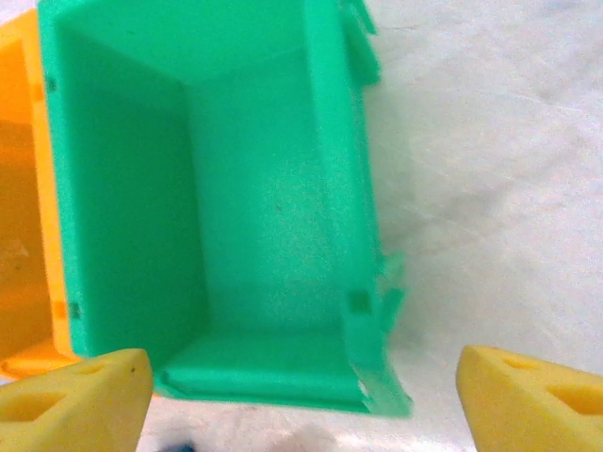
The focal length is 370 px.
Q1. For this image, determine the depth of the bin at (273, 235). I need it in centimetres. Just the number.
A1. 19.4

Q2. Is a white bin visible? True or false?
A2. False

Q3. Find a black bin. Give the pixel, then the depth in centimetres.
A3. Black bin not visible

